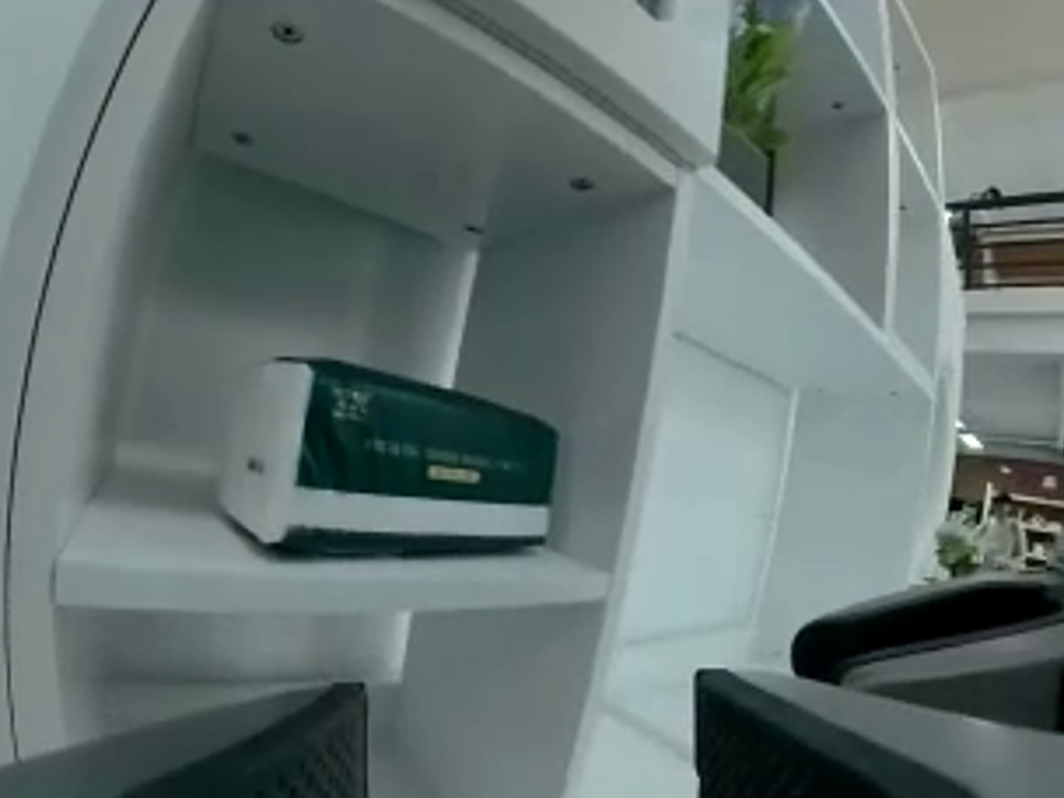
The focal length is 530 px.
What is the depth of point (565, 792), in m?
0.289
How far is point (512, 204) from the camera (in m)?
0.365
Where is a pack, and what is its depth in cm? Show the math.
Pixel: (390, 460)
Endpoints: (377, 552), (402, 375)
Size in the image = √((402 - 377)² + (552 - 375)²) = 179 px
Real size ≈ 7.9 cm
Distance = focal length · real size / size in the image = 530 · 7.9 / 179 = 23.4 cm
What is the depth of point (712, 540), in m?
0.790
